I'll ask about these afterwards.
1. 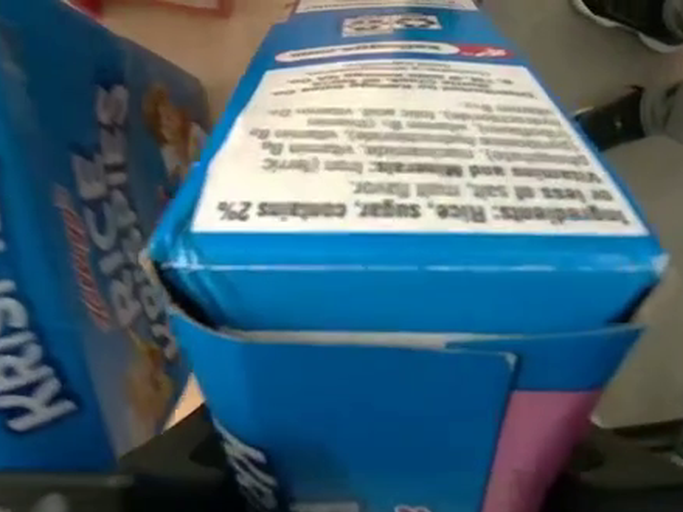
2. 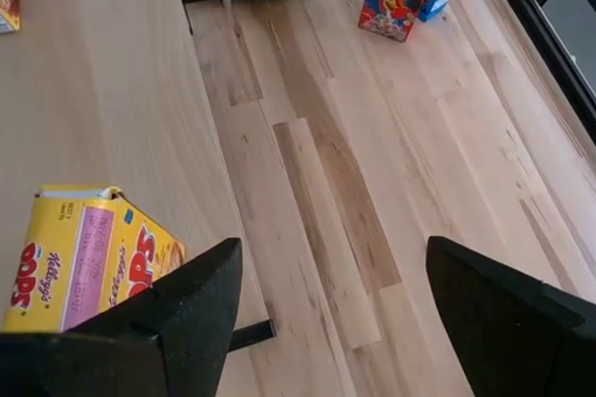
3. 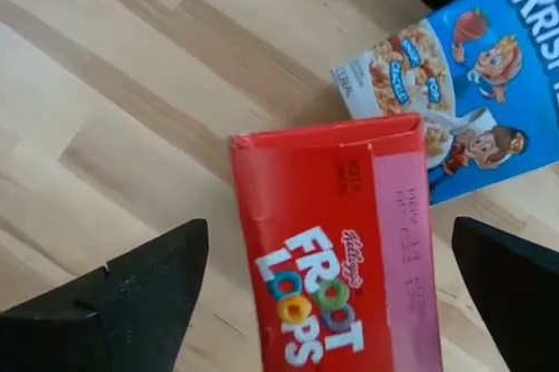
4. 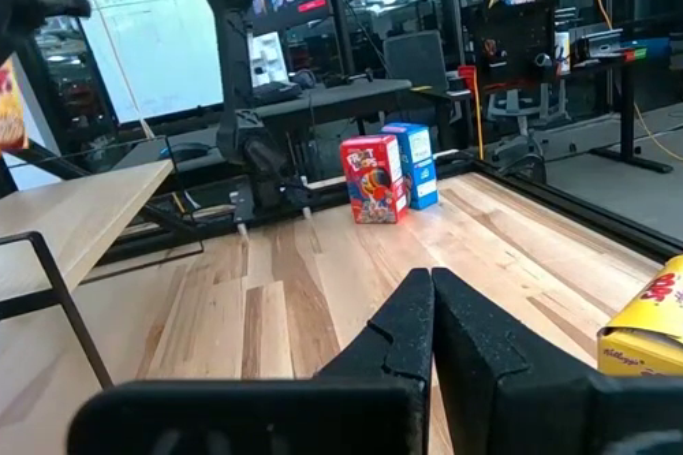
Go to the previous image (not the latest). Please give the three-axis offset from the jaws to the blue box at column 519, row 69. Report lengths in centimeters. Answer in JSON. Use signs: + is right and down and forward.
{"right_cm": 7, "down_cm": -4, "forward_cm": 5}
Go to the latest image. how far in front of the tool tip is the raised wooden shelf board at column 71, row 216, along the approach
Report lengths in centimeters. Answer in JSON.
{"result_cm": 28}
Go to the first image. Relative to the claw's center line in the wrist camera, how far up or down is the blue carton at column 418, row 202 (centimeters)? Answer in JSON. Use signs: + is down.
{"down_cm": -5}
